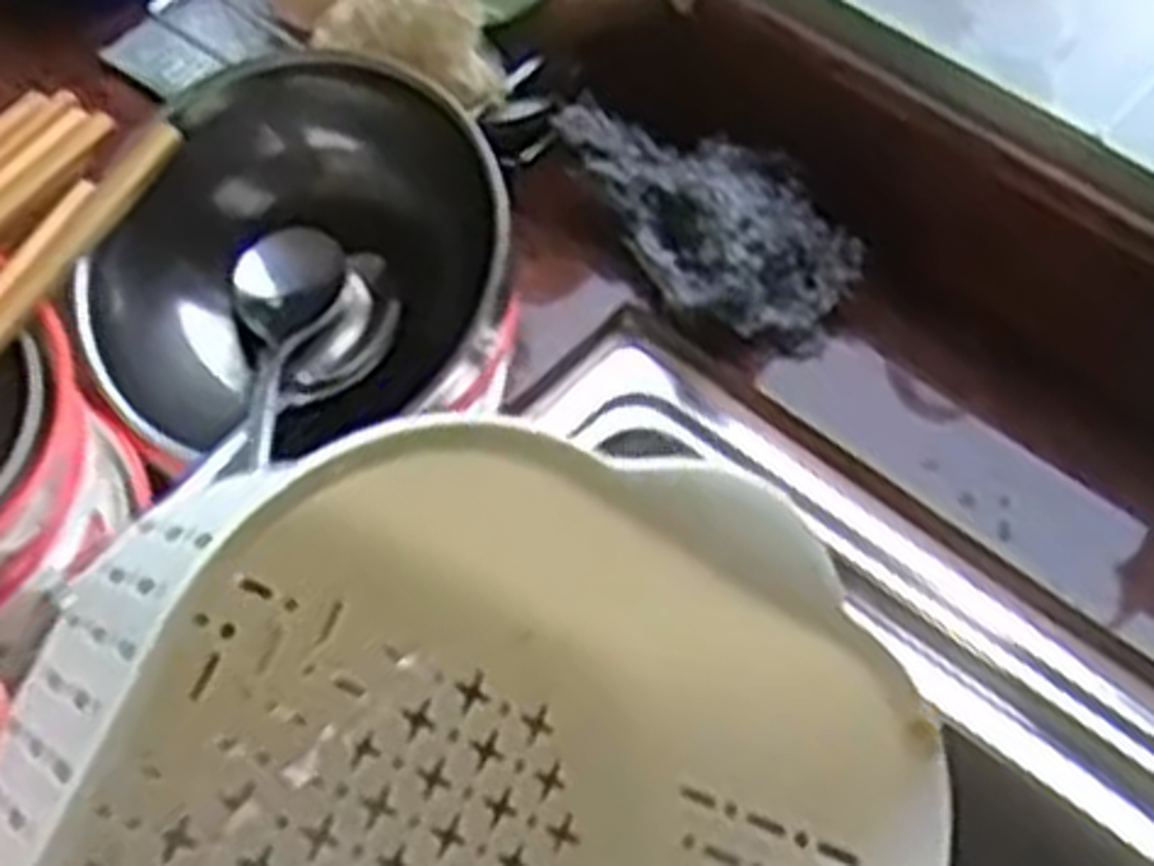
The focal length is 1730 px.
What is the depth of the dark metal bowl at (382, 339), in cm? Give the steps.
Opposite edges: (72, 279), (511, 282)
Actual span: about 13.7 cm
Apparent span = sqrt((511 - 72)^2 + (282 - 279)^2) = 439 px
Depth = focal length * actual span / apparent span = 1730 * 13.7 / 439 = 54.0 cm
